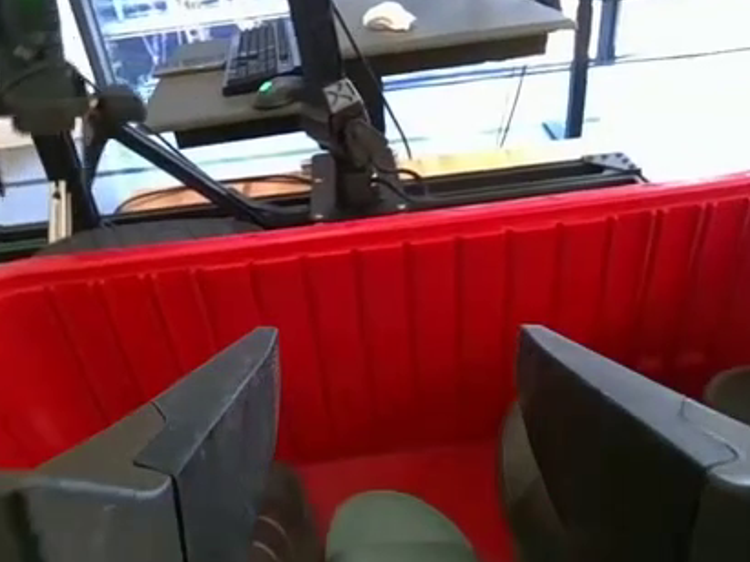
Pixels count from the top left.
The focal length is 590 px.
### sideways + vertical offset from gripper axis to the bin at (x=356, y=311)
0.7 centimeters to the left, then 11.8 centimeters down

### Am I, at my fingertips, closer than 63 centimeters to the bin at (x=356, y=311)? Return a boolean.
True

